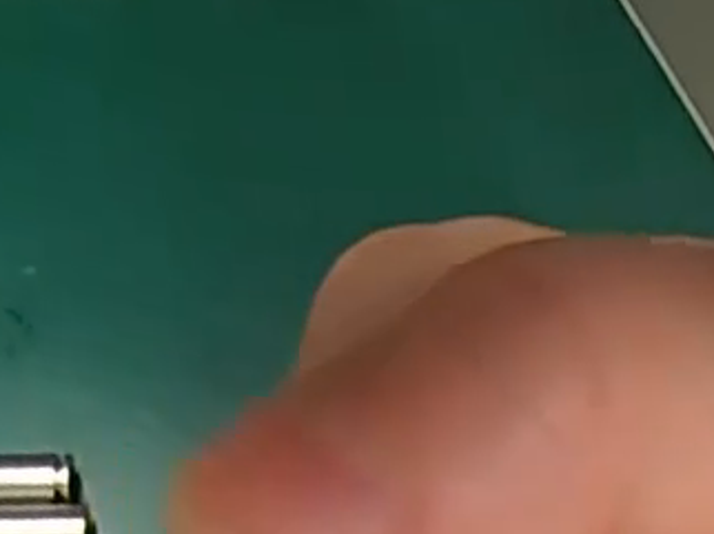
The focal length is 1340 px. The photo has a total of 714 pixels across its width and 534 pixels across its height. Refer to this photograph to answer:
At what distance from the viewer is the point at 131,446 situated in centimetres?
20.1

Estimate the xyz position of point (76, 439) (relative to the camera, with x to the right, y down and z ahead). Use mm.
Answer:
(-43, 26, 203)

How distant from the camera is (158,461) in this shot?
19.9cm

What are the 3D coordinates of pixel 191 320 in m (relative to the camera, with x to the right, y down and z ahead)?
(-0.027, 0.009, 0.218)

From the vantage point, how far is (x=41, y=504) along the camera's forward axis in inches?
7.54

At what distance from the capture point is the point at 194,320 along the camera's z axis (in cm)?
21.8

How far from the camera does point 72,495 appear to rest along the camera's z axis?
0.640 feet

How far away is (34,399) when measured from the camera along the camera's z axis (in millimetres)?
207

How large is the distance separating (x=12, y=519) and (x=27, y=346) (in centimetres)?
3.2

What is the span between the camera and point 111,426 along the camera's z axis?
203 mm

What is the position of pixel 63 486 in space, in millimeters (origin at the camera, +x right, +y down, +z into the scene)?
(-43, 32, 194)

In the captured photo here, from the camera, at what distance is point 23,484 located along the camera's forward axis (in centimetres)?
19.3

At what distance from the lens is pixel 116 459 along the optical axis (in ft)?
0.656
